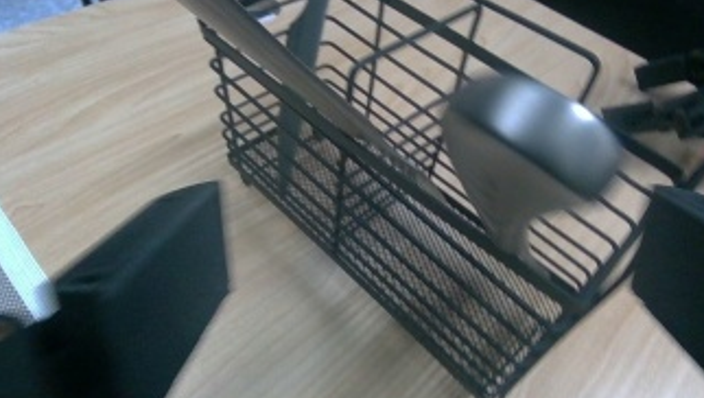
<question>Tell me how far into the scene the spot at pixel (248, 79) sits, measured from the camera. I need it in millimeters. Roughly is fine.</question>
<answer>381 millimeters</answer>
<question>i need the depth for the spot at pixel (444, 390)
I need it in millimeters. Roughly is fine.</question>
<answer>239 millimeters</answer>
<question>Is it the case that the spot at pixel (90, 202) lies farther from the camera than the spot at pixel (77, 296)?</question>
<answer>Yes</answer>
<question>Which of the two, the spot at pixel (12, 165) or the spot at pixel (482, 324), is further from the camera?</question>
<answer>The spot at pixel (12, 165)</answer>
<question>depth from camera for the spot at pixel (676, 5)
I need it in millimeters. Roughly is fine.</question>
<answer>1031 millimeters</answer>
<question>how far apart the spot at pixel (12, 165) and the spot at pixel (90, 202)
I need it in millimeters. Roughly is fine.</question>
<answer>63 millimeters</answer>
